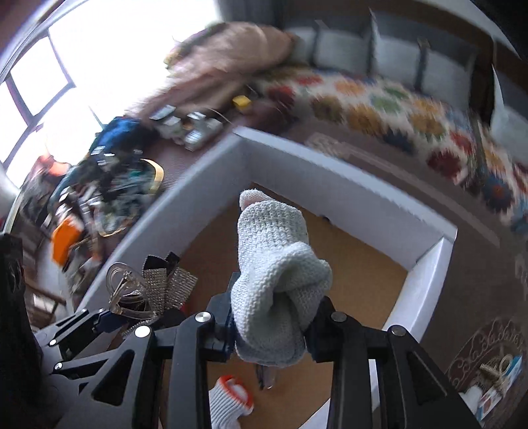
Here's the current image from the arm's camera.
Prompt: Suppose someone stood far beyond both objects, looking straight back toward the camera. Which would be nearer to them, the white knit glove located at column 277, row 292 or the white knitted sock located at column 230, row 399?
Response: the white knitted sock

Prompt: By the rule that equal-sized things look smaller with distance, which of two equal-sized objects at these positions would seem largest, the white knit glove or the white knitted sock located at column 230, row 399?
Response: the white knit glove

